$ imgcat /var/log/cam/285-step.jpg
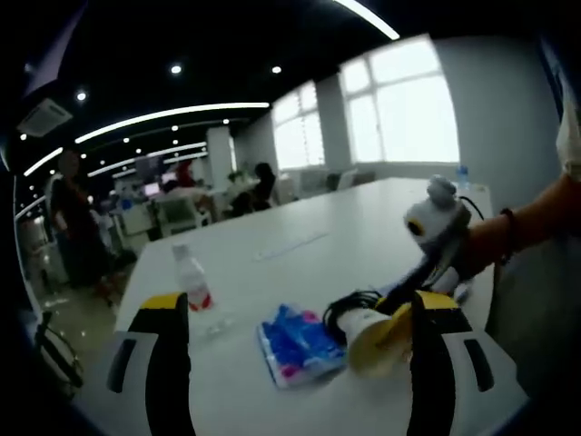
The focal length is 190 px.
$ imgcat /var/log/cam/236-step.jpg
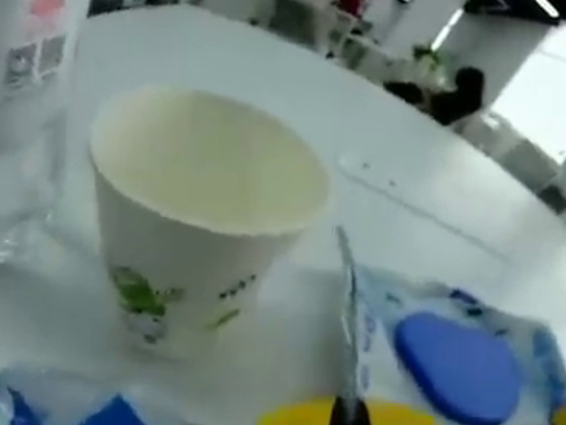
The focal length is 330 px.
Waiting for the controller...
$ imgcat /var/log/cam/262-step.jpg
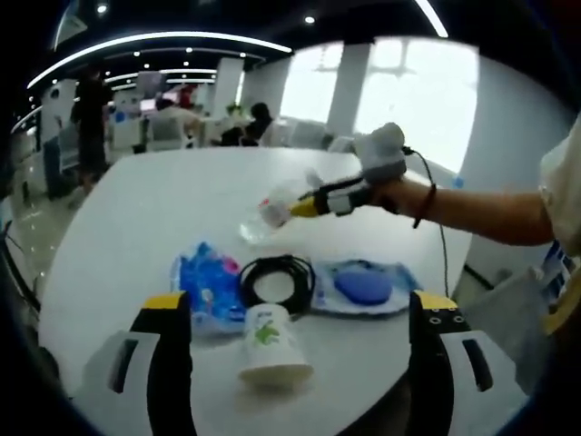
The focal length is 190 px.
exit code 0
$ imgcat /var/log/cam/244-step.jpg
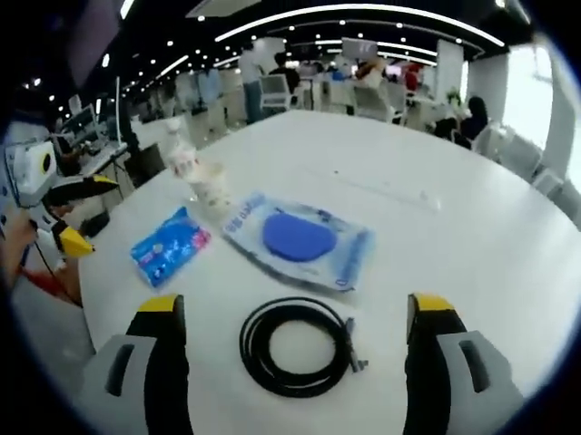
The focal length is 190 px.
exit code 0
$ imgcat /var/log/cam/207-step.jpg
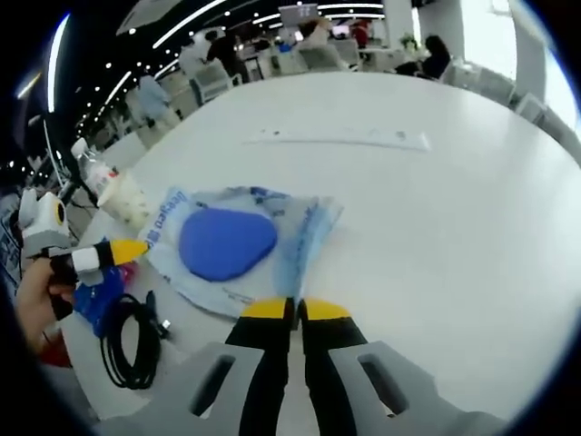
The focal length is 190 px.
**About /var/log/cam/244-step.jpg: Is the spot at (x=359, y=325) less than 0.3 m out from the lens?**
Yes

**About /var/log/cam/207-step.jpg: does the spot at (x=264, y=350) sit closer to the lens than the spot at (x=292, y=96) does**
Yes

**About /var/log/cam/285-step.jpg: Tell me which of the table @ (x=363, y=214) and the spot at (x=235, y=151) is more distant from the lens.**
Ranking the table @ (x=363, y=214) and the spot at (x=235, y=151) by depth, the farther comes out as the spot at (x=235, y=151).

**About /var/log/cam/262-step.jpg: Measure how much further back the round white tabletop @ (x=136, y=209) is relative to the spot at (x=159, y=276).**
Depth-wise, the round white tabletop @ (x=136, y=209) exceeds the spot at (x=159, y=276) by 0.12 m.

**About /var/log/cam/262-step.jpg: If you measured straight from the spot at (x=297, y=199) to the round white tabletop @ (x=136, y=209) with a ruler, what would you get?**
Taking depth into account, the spot at (x=297, y=199) and the round white tabletop @ (x=136, y=209) are 0.40 m apart.

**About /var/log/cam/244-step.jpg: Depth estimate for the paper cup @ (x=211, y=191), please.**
The distance between the lens and the paper cup @ (x=211, y=191) is 0.29 m.

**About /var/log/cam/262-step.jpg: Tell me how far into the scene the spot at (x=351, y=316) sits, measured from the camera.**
The spot at (x=351, y=316) has a depth from the camera of 0.25 m.

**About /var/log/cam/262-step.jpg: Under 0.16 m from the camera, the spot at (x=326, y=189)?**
No

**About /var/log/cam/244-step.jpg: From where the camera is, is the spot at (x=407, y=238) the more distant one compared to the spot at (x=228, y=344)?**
Yes

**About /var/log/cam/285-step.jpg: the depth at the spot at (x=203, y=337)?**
Seen from the camera, the spot at (x=203, y=337) lies at a depth of 0.26 m.

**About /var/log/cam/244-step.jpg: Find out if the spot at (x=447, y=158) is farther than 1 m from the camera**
No

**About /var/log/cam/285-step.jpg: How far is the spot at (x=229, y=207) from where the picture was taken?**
The estimated depth of the spot at (x=229, y=207) from the camera is 3.01 m.

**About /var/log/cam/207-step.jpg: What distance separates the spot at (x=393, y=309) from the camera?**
The spot at (x=393, y=309) is at a depth of 0.11 m.

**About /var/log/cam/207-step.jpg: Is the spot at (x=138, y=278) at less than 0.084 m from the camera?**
No

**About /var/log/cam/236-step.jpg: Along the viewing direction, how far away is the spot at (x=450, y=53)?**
The distance between the camera and the spot at (x=450, y=53) comes out to 4.89 m.

